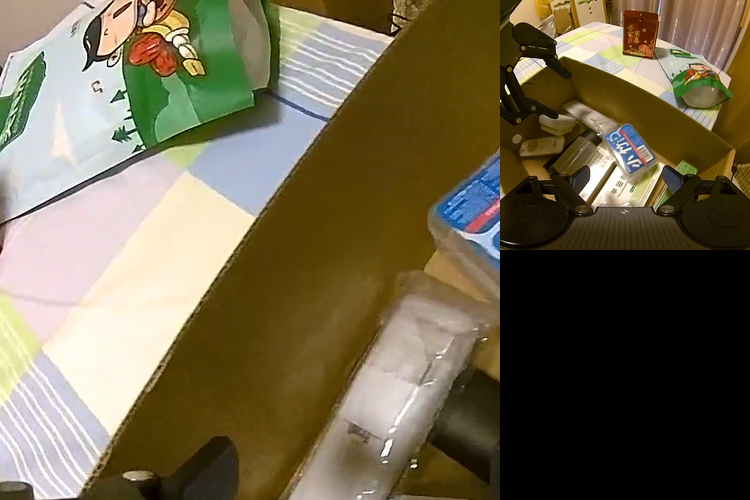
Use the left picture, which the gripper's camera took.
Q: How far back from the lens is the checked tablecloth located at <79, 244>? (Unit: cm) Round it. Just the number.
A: 37
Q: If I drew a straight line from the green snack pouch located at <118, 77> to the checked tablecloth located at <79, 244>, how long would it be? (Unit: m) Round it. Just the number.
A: 0.11
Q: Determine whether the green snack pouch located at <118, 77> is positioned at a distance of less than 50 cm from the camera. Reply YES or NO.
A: YES
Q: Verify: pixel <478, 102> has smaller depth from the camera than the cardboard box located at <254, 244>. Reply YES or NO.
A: NO
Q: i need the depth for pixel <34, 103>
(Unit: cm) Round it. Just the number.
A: 41
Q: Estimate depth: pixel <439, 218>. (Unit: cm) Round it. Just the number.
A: 22
